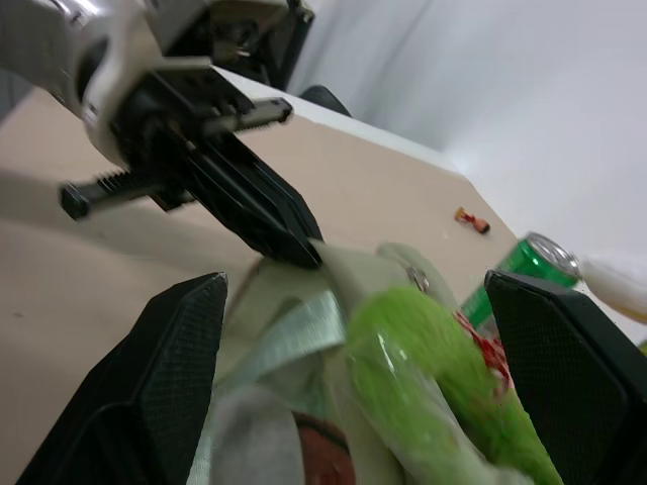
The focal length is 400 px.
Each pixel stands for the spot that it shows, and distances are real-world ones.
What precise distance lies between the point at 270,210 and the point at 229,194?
18 mm

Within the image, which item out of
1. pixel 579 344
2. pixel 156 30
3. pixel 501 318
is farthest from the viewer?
pixel 156 30

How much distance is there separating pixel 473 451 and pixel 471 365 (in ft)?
0.074

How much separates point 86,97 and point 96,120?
0.011m

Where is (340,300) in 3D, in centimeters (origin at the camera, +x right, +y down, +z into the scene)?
(0.8, 2.0, 14.4)

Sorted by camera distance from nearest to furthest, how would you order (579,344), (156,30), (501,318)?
1. (579,344)
2. (501,318)
3. (156,30)

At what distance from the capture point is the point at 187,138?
0.528 feet

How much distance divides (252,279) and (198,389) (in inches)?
4.25

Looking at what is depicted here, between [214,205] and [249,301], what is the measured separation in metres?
0.046

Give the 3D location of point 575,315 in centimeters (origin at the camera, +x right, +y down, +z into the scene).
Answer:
(4.6, 1.3, 7.1)

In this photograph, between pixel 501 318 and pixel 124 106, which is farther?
pixel 124 106

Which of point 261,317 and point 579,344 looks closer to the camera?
point 579,344

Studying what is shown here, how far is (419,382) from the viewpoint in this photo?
0.326 feet

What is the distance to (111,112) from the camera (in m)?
0.171

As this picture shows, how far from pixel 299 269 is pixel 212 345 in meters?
0.080

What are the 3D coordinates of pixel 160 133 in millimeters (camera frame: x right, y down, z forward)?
(-64, -46, 161)

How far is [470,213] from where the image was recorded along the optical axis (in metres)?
0.732

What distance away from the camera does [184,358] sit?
0.241ft

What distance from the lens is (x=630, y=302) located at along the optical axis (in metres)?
0.297

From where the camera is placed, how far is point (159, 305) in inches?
3.08

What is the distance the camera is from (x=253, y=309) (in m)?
0.178

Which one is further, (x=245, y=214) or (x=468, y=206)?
(x=468, y=206)

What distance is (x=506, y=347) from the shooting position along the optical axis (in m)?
0.093
